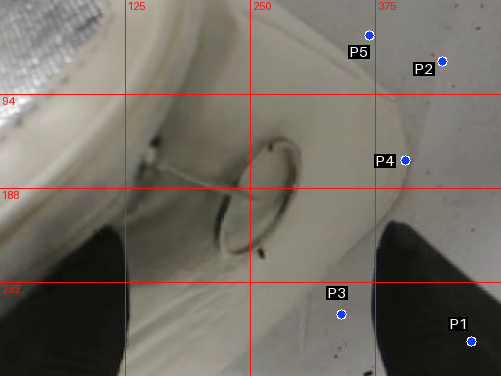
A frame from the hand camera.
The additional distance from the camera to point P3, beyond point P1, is nine centimetres.
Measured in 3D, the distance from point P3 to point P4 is five centimetres.
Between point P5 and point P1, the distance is twelve centimetres.
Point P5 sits eighteen centimetres from the camera.
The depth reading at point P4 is seventeen centimetres.
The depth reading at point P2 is seventeen centimetres.
